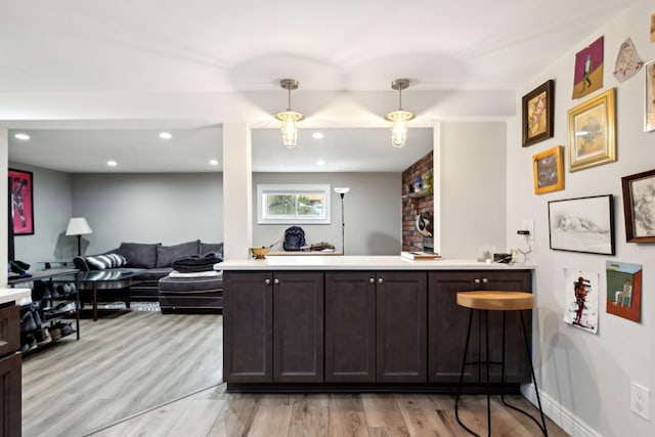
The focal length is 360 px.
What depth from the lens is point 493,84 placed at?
252 centimetres

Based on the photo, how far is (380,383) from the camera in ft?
7.91

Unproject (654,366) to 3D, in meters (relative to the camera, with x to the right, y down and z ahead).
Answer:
(1.38, 0.63, 1.50)

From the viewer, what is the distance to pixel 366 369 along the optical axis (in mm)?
2375

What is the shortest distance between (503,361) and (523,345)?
0.20 metres

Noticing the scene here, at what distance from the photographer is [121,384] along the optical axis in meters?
2.65

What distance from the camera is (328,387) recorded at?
8.00 feet

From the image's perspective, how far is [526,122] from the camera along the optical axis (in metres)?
2.41

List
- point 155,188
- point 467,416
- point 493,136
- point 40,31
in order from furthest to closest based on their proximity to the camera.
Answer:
point 155,188
point 493,136
point 467,416
point 40,31

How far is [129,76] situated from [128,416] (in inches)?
86.2

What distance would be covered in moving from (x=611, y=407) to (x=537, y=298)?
28.4 inches

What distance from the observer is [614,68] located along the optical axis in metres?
1.71

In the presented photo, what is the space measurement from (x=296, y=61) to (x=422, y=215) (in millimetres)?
3048

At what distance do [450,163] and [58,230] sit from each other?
6809 millimetres

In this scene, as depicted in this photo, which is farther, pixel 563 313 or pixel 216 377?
pixel 216 377

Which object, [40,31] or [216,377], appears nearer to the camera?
[40,31]

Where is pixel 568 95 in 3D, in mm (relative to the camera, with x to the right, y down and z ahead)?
(1381, -704, 2037)

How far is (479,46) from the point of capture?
2.02 metres

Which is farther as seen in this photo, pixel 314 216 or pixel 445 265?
pixel 314 216

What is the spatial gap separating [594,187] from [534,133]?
24.5 inches

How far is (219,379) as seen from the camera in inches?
106

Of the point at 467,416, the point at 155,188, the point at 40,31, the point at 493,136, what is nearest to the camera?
the point at 40,31

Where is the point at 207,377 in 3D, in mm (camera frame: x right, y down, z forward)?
(-930, 1227, 2748)
